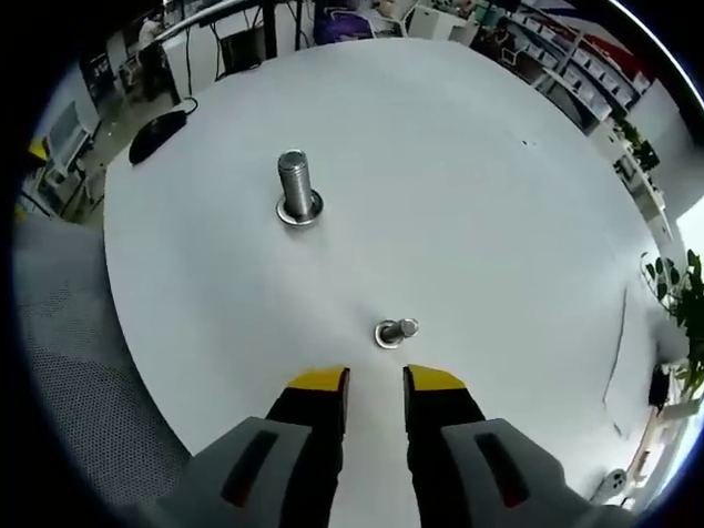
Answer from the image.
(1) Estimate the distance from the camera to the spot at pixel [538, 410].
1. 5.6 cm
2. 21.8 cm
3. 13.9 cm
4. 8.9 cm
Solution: 3
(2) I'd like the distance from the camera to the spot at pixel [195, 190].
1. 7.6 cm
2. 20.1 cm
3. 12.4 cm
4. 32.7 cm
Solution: 2
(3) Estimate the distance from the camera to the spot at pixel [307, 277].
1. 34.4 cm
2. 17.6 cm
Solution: 2
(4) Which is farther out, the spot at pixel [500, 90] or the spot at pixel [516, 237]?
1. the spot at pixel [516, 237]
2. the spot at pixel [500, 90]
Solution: 2
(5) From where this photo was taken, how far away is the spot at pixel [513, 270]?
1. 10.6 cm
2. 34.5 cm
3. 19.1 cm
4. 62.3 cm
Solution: 3
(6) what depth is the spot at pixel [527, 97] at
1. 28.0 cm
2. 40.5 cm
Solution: 2
